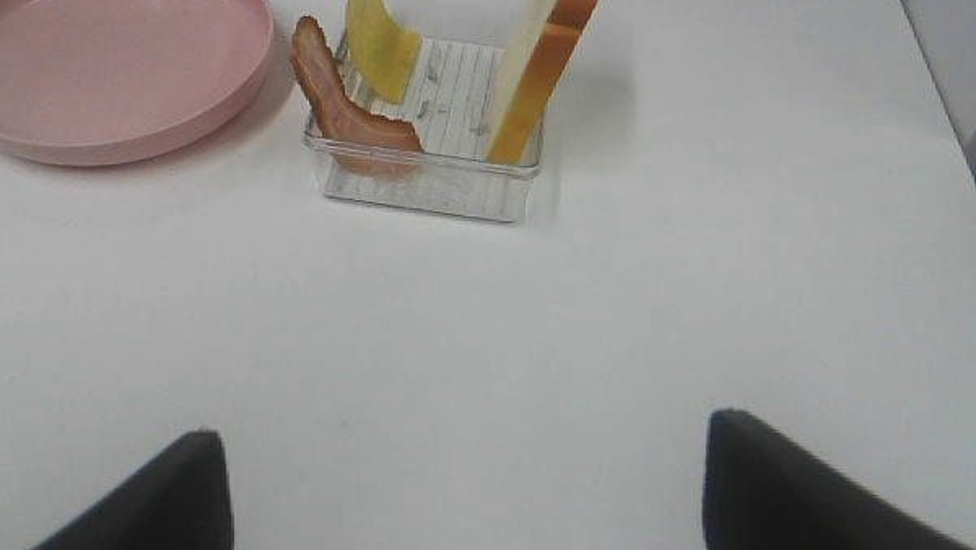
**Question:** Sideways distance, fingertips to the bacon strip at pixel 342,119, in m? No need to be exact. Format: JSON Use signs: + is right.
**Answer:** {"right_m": -0.06}

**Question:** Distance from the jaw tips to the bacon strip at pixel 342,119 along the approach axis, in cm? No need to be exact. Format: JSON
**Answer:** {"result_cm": 36}

